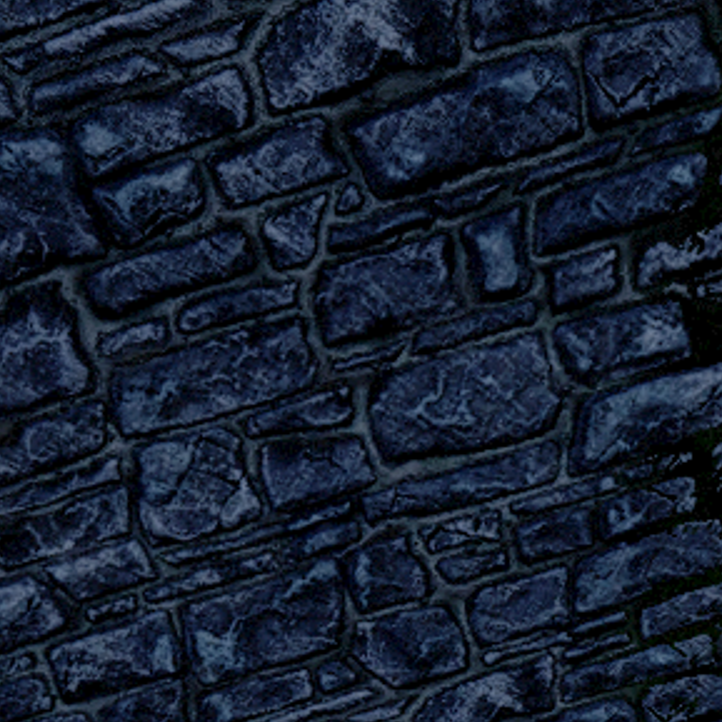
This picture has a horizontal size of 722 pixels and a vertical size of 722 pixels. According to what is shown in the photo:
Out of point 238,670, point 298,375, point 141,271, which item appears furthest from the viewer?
point 238,670

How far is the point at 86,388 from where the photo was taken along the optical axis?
342cm

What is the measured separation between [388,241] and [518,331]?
0.77 metres

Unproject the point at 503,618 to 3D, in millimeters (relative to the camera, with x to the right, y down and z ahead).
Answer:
(740, 1401, 4362)

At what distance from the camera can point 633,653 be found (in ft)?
15.3

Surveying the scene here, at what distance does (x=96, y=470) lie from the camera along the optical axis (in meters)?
3.52

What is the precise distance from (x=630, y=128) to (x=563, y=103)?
1.09 feet

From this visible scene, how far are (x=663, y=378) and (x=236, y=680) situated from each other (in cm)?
261

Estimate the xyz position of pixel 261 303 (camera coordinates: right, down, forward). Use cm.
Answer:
(-46, -24, 355)

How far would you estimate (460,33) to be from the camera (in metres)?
3.52

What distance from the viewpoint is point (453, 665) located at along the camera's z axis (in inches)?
172

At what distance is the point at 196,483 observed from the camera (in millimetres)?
3676

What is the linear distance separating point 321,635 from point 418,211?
2.16 m

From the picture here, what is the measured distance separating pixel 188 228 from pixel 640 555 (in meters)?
2.93

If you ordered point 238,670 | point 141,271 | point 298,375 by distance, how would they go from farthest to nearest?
point 238,670 → point 298,375 → point 141,271

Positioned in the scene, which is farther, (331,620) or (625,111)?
(331,620)

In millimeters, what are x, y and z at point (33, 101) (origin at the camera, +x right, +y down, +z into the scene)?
(-1287, -1005, 3090)

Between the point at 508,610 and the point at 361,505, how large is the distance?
42.5 inches

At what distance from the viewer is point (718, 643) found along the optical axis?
4802 mm

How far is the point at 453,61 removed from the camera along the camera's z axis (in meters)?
3.54

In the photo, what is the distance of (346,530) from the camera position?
13.0 feet

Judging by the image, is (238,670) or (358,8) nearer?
(358,8)

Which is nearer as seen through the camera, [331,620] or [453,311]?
[453,311]
